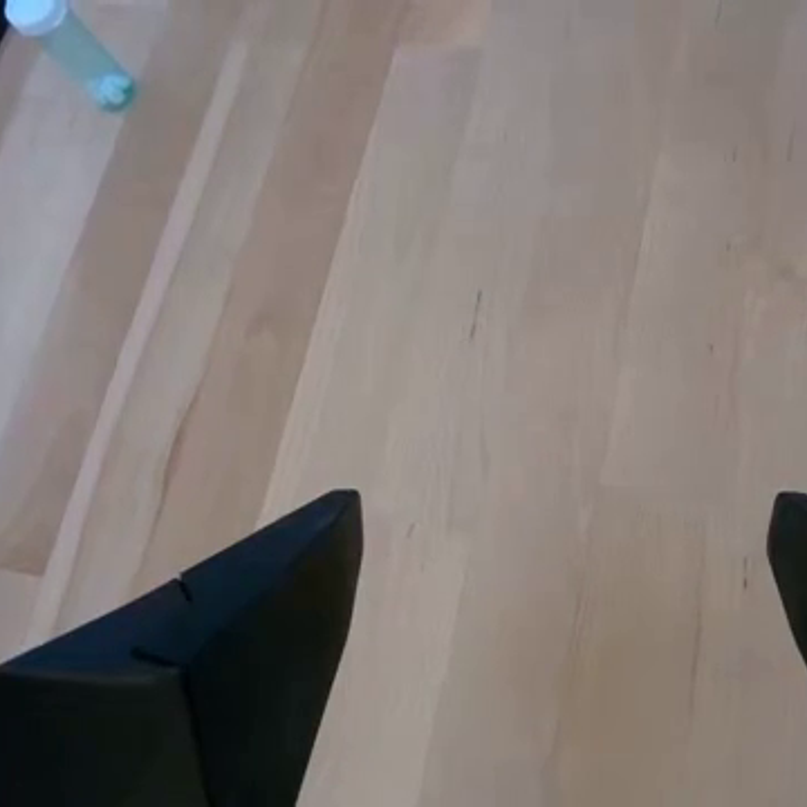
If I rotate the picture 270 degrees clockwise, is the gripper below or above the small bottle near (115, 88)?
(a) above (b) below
a
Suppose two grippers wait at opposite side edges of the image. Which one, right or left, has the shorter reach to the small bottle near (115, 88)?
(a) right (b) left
b
